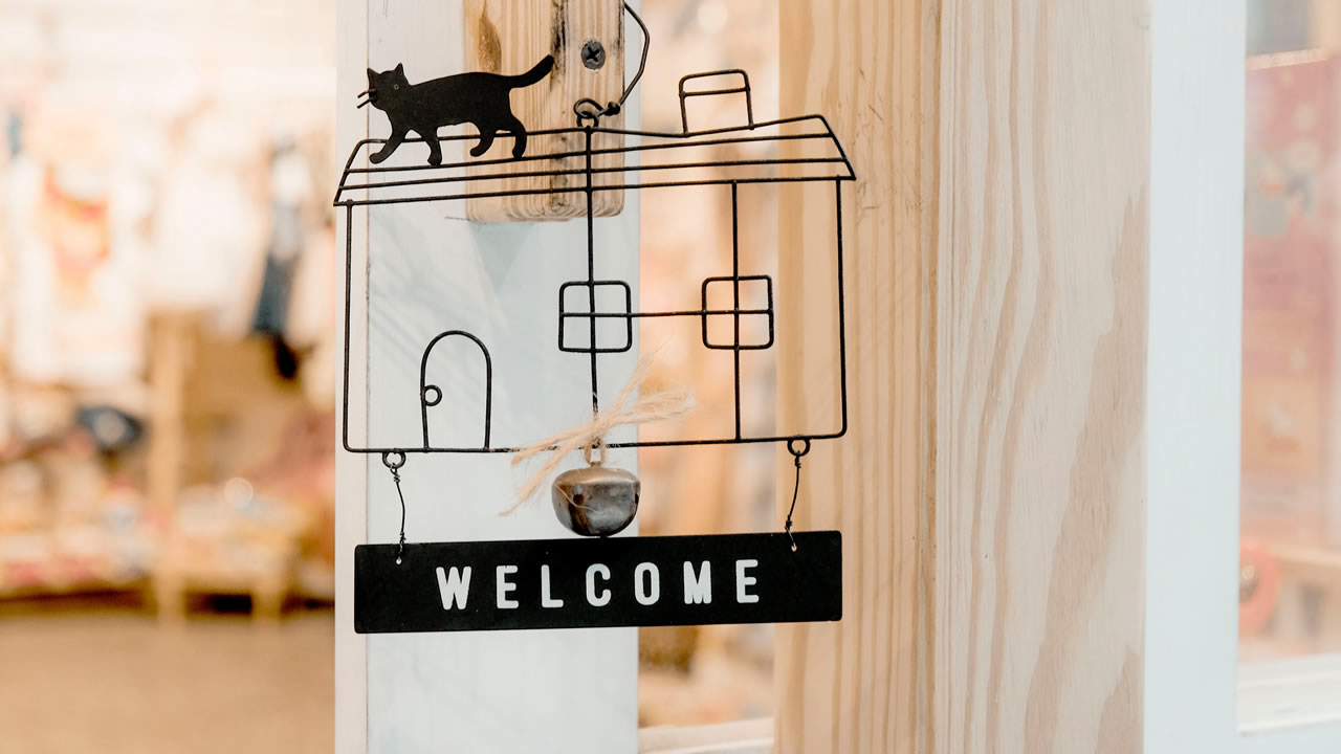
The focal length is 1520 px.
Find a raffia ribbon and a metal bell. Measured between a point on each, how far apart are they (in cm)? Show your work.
Raffia ribbon: pixel (602, 427), depth ≈ 58.4 cm
Metal bell: pixel (595, 500), depth ≈ 56.8 cm
Gap in the image plane ≈ 2.7 cm
Depth gap = 58.4 - 56.8 = 1.6 cm
Distance = sqrt(gap in the image plane^2 + depth gap^2) = sqrt(2.7^2 + 1.6^2) = 3.1 cm
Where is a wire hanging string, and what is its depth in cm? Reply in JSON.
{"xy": [796, 487], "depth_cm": 57.4}
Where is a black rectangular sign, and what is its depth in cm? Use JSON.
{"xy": [599, 583], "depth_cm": 60.1}
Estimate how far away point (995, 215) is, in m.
0.687
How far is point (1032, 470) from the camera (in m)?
0.677
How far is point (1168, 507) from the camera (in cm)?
65.6
